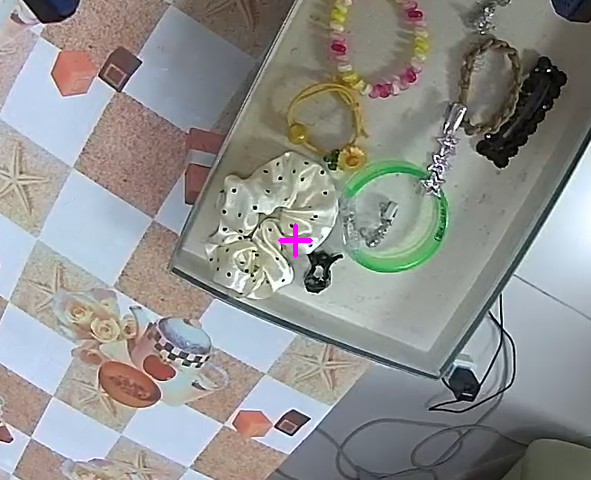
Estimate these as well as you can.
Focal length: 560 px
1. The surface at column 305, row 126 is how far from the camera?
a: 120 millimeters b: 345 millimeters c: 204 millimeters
b
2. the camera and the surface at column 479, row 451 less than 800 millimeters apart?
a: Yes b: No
b
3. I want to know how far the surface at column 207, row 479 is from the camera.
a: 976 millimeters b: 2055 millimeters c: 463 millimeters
c
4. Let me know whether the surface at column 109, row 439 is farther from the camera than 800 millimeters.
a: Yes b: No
b
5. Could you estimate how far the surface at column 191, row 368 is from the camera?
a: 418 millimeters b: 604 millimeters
a
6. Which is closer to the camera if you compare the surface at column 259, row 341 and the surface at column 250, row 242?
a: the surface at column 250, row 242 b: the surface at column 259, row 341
a
